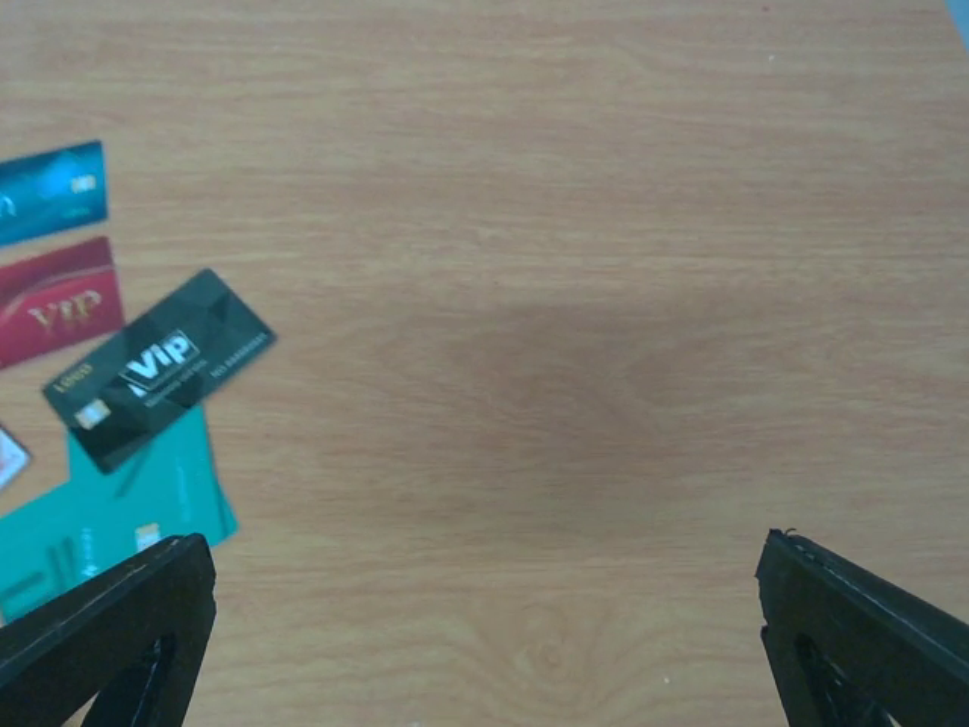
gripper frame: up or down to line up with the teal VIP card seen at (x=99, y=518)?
In the gripper frame, the vertical direction toward the teal VIP card seen at (x=99, y=518) is down.
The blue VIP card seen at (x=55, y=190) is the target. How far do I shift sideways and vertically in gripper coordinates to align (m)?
Move the gripper 0.211 m left and 0.021 m up.
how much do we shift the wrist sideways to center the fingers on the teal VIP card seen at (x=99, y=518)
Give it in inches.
About 5.8 in left.
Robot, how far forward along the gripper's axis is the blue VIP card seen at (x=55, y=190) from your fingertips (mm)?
Roughly 223 mm ahead of the tips.
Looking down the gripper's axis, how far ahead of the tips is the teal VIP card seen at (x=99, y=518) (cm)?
The teal VIP card seen at (x=99, y=518): 10.5 cm.
